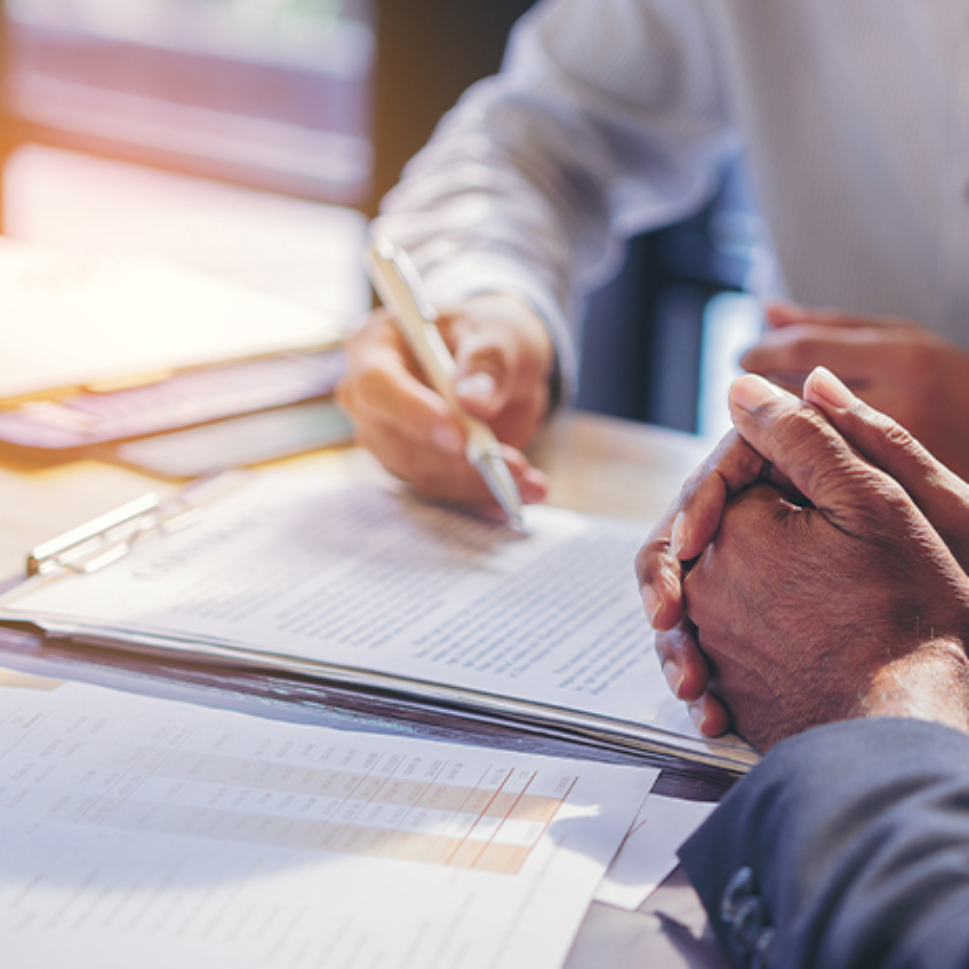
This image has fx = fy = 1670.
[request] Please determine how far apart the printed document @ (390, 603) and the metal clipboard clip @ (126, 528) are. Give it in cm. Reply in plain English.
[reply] From the printed document @ (390, 603) to the metal clipboard clip @ (126, 528) it is 11.0 cm.
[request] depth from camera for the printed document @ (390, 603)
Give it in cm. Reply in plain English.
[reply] Looking through the camera, the printed document @ (390, 603) is about 55.0 cm away.
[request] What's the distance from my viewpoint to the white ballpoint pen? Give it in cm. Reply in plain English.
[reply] In camera coordinates, the white ballpoint pen has a depth of 67.4 cm.
